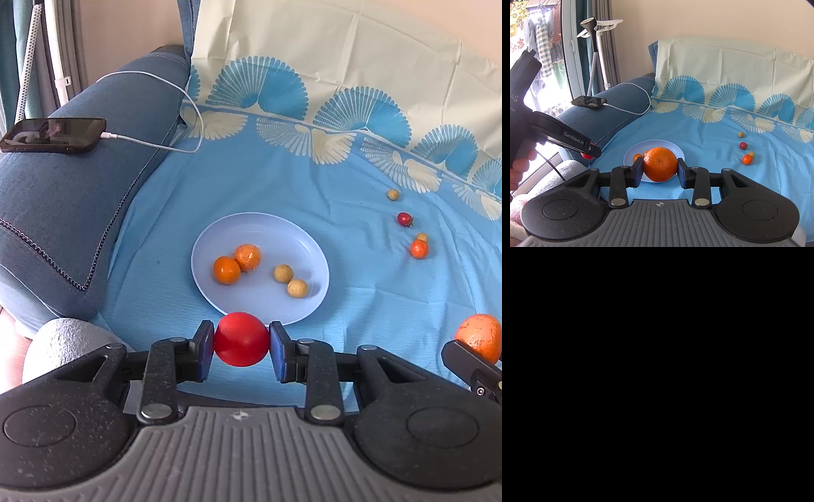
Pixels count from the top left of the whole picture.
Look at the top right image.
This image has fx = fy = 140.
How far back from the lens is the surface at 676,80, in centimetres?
I'd estimate 80.4 cm.
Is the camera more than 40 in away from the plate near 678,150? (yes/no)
No
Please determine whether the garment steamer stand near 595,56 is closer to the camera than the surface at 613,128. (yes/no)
No
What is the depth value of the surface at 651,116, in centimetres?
I'd say 75.0 cm.
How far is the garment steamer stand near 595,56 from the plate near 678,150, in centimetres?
That's roughly 82.3 cm.
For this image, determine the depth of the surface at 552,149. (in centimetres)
It's roughly 104.2 cm from the lens.
